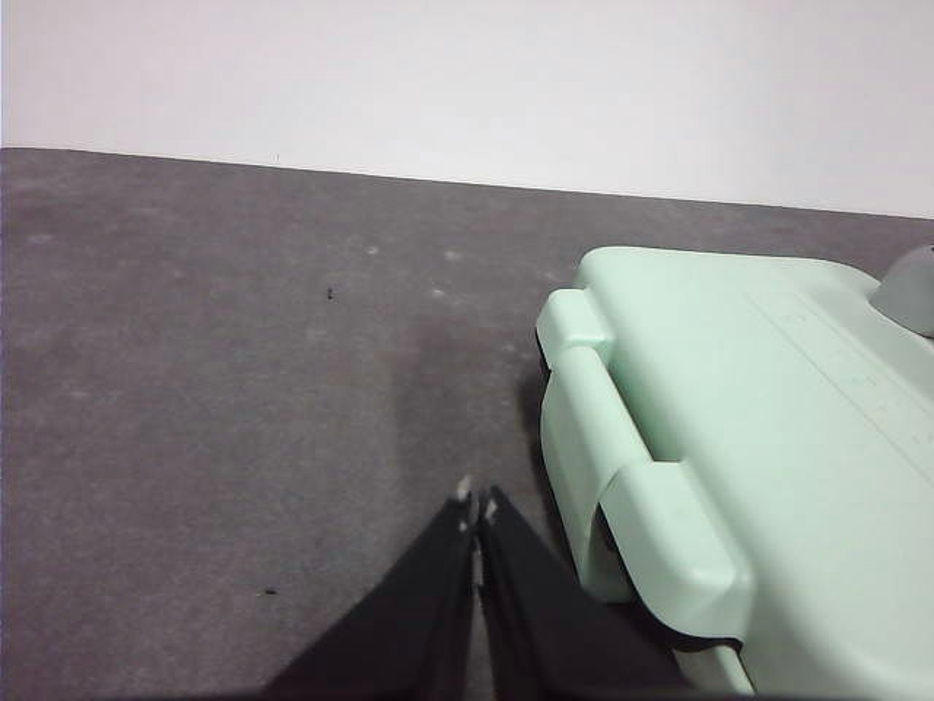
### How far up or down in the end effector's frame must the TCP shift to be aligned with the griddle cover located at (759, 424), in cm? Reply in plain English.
The up/down move of the end effector in its own frame that lines it up with the griddle cover located at (759, 424) is 3.0 cm down.

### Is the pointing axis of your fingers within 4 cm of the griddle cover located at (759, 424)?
no

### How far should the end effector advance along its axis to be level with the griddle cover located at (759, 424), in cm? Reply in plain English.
For the fingertips to be even with the griddle cover located at (759, 424), the arm must advance 9.5 cm.

